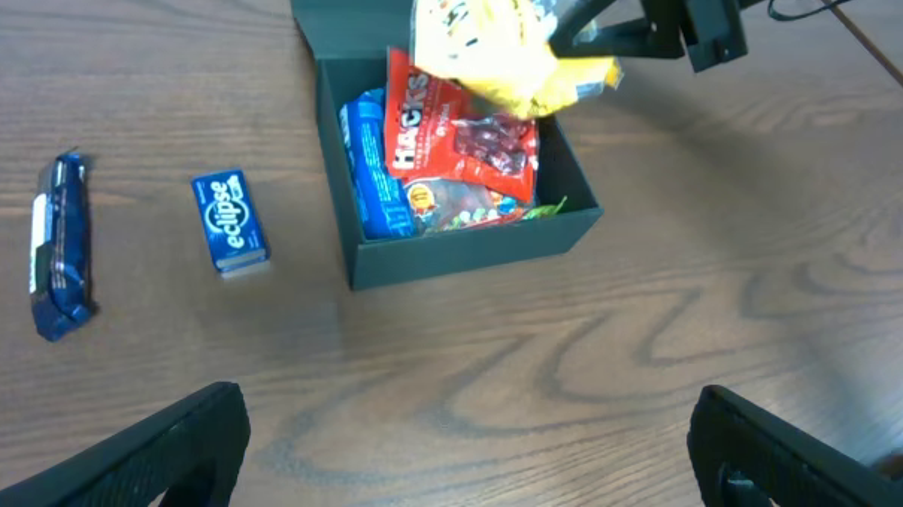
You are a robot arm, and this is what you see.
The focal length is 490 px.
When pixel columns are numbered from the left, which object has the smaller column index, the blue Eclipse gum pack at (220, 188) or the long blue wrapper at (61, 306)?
The long blue wrapper

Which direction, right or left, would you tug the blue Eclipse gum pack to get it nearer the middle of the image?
Right

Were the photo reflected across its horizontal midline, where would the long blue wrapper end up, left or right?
Left

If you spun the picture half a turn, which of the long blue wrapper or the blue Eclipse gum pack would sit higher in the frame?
The long blue wrapper

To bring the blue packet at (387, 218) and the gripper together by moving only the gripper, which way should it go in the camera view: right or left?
Left

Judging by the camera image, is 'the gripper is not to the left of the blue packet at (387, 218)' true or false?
True

